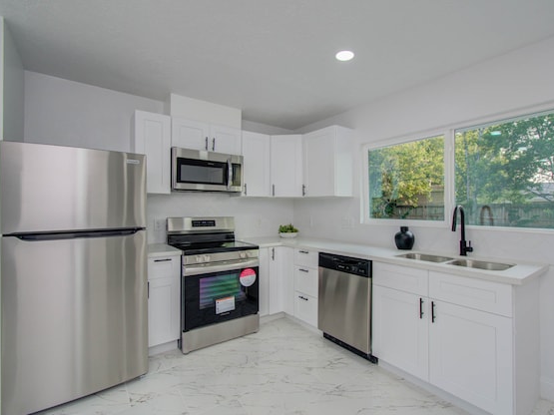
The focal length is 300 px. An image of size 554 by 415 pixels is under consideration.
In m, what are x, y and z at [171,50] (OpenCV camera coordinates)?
(-0.80, -1.19, 2.30)

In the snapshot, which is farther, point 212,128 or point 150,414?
point 212,128

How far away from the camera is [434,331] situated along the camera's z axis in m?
2.04

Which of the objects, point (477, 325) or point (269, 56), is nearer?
point (477, 325)

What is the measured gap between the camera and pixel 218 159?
3.22 metres

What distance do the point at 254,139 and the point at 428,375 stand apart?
114 inches

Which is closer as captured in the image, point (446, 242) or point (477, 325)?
point (477, 325)

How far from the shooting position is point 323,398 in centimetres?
206

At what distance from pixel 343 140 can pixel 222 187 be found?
1.49m

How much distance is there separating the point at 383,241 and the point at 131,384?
8.43 feet

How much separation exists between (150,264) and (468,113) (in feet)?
9.92

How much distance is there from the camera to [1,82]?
1993 millimetres

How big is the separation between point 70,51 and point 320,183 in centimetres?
256

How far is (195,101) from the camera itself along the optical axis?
10.7ft

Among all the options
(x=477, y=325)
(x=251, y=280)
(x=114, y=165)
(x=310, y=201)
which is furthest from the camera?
(x=310, y=201)

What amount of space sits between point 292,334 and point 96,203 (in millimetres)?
2201

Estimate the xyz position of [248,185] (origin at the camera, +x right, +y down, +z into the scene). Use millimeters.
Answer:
(-340, -270, 3594)

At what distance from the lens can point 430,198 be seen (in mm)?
2808

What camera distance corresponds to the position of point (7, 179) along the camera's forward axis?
6.20ft

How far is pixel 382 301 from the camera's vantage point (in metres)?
2.40

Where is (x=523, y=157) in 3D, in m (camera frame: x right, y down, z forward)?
(1.92, -0.39, 2.20)

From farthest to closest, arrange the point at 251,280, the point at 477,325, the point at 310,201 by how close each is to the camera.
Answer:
the point at 310,201, the point at 251,280, the point at 477,325

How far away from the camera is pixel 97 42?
2220 mm
